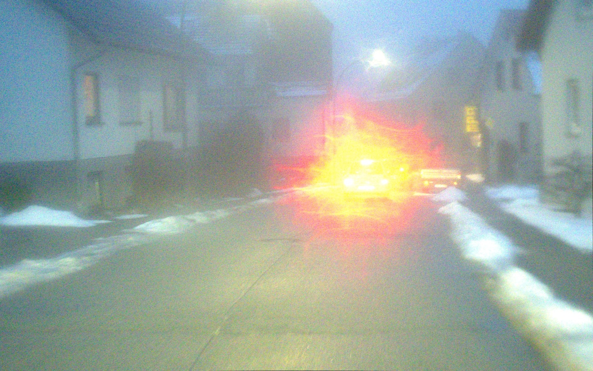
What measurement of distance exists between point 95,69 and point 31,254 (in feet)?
34.2

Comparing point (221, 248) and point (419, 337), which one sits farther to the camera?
point (221, 248)

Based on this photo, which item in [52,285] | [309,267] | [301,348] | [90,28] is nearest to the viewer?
[301,348]

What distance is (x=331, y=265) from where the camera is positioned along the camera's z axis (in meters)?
15.0

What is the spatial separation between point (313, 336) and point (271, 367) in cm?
140

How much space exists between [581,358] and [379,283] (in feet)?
18.1

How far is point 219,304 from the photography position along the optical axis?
11020 mm

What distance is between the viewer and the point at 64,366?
7938 millimetres

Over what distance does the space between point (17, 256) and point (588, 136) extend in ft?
50.8

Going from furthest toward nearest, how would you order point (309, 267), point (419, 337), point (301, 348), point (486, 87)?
point (486, 87) → point (309, 267) → point (419, 337) → point (301, 348)

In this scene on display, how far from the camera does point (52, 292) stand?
39.3ft

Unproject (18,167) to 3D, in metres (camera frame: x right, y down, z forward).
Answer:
(-6.52, -0.34, 25.06)

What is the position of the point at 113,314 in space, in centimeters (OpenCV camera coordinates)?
(-176, 128, 1028)

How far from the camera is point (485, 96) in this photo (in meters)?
67.5

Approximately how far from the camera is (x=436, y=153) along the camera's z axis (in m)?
45.0

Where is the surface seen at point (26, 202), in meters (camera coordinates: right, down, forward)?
(-5.56, 0.42, 21.96)

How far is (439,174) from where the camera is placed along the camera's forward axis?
44.9 metres

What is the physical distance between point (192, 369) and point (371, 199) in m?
28.6

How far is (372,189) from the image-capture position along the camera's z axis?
36260 mm

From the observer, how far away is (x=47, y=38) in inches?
974

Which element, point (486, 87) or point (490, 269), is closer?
point (490, 269)

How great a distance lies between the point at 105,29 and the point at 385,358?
18.0 m
